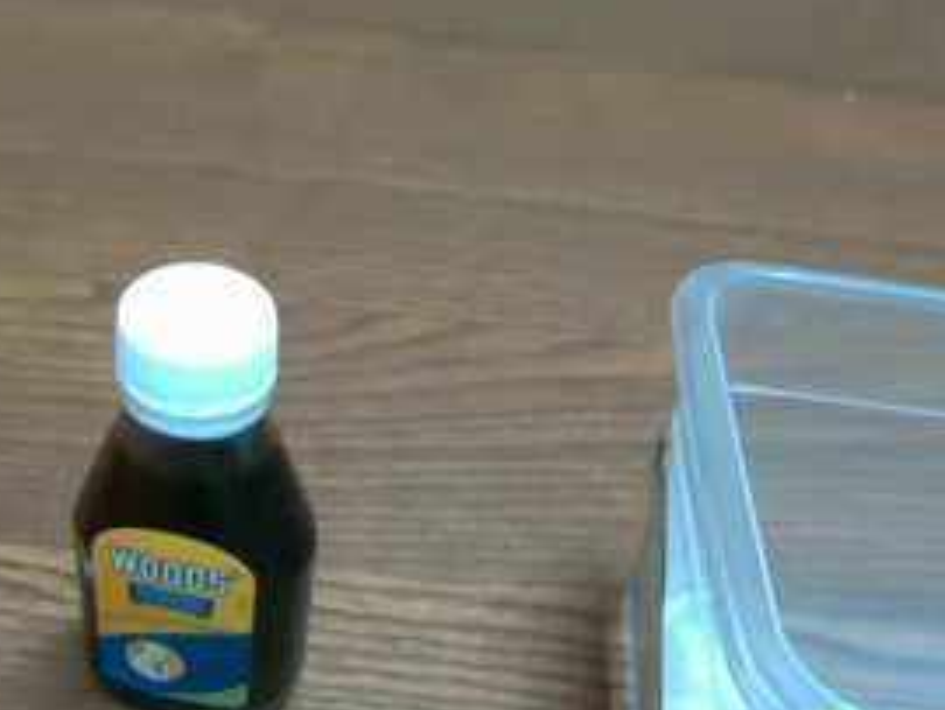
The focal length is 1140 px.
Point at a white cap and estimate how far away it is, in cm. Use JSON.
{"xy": [194, 309], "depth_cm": 20.8}
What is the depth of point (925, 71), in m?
0.595
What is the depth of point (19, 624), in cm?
28.5
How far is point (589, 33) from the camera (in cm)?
58.7
